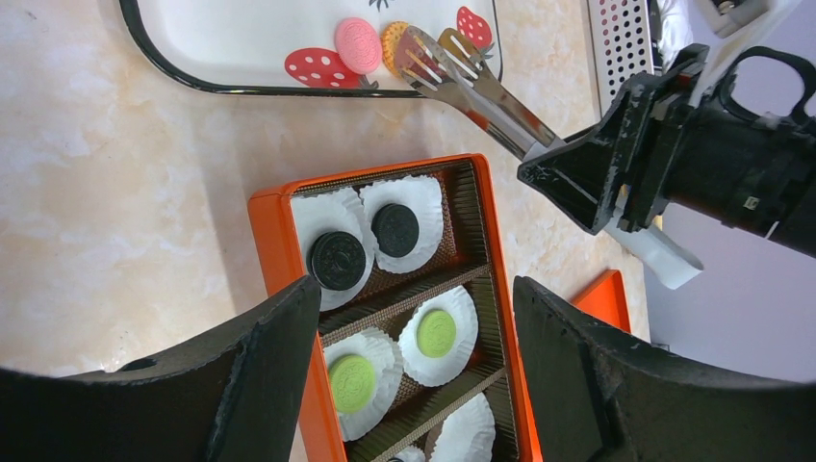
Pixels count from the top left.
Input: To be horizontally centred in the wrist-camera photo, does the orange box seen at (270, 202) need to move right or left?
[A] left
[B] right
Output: [B] right
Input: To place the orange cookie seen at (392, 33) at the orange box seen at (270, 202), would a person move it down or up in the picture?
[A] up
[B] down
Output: [B] down
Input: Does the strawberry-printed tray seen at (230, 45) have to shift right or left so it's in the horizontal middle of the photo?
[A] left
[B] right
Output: [B] right
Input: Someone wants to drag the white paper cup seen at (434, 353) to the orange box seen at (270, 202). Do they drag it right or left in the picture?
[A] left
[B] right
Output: [A] left
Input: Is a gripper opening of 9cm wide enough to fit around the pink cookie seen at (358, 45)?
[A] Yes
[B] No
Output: [A] Yes
